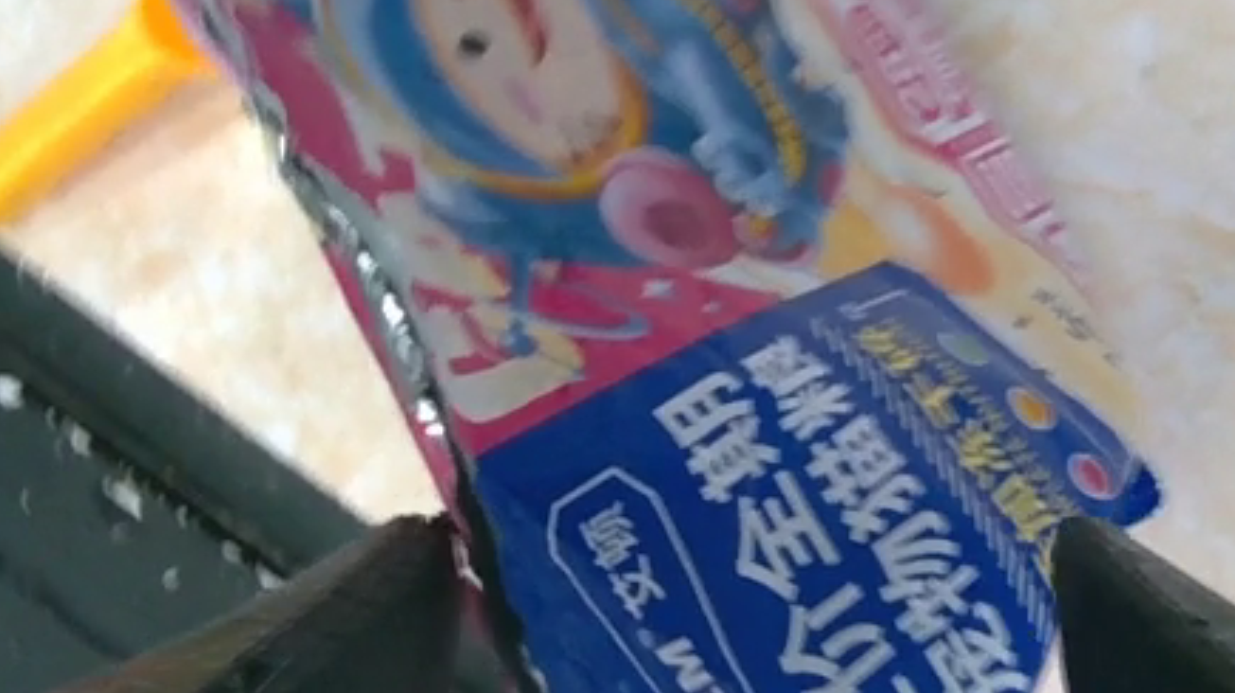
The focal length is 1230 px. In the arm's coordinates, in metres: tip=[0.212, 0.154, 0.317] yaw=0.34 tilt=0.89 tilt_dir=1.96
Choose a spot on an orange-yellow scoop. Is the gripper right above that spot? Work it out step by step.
Orange-yellow scoop: at (146, 58)
Going straight down, the gripper lands at: (770, 496)
Gap right in the picture ≈ -0.225 m
Gap up in the picture ≈ 0.131 m
Picture right, in the arm's axes = (cos(yaw), sin(yaw)) = (cos(0.34), sin(0.34)) = (0.943, 0.333)
Picture up, in the arm's axes = (-sin(yaw), cos(yaw)) = (-0.333, 0.943)
Move = gap right * picture right + gap up * picture up = -0.225 * (0.943, 0.333) + 0.131 * (-0.333, 0.943) = (-0.256, 0.049) m
Goal = tip + move = (0.212, 0.154) + (-0.256, 0.049) = (-0.044, 0.203) m
Length of the move = sqrt((-0.256)^2 + 0.049^2) = 0.261 m
Lined up (within 0.02 m)? 0.261 >= 0.02, so no
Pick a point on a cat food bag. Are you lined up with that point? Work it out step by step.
Cat food bag: at (682, 203)
Going straight down, the gripper lands at: (770, 496)
Gap right in the picture ≈ -0.020 m
Gap up in the picture ≈ 0.055 m
Picture right, in the arm's axes = (cos(yaw), sin(yaw)) = (cos(0.34), sin(0.34)) = (0.943, 0.333)
Picture up, in the arm's axes = (-sin(yaw), cos(yaw)) = (-0.333, 0.943)
Move = gap right * picture right + gap up * picture up = -0.020 * (0.943, 0.333) + 0.055 * (-0.333, 0.943) = (-0.037, 0.045) m
Goal = tip + move = (0.212, 0.154) + (-0.037, 0.045) = (0.175, 0.199) m
Length of the move = sqrt((-0.037)^2 + 0.045^2) = 0.058 m
Lined up (within 0.02 m)? 0.058 >= 0.02, so no
